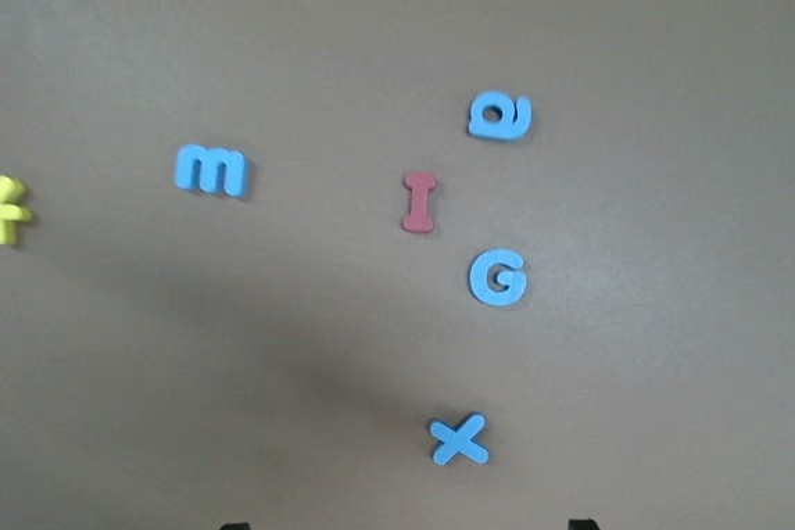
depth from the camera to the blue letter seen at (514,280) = 0.298 m
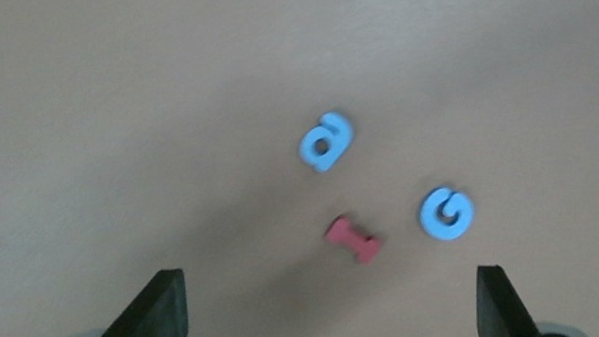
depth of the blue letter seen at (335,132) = 0.299 m
